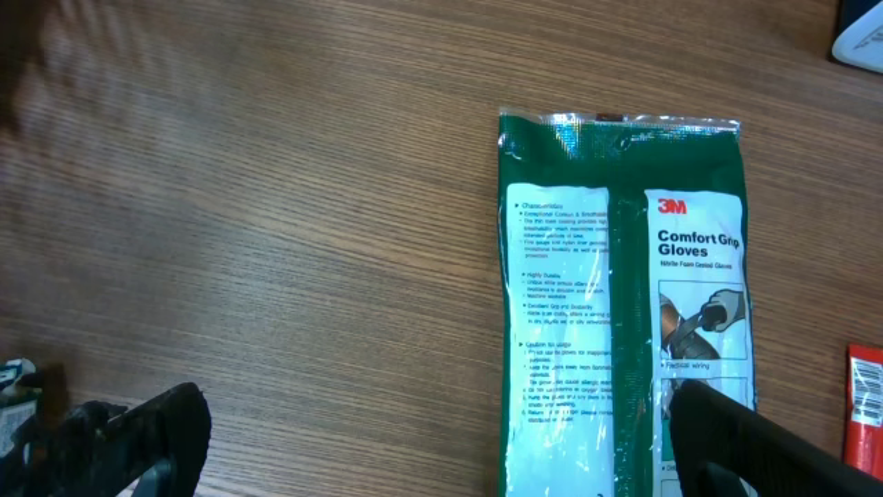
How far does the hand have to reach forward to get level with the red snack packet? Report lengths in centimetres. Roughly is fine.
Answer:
Close to 9 cm.
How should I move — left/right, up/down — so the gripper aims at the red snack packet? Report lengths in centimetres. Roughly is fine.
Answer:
Move 22 cm right and 12 cm down to align with the red snack packet.
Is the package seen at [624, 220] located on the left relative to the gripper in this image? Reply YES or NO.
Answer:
NO
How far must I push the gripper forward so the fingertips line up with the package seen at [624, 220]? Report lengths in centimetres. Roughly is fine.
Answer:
Around 14 cm to go.
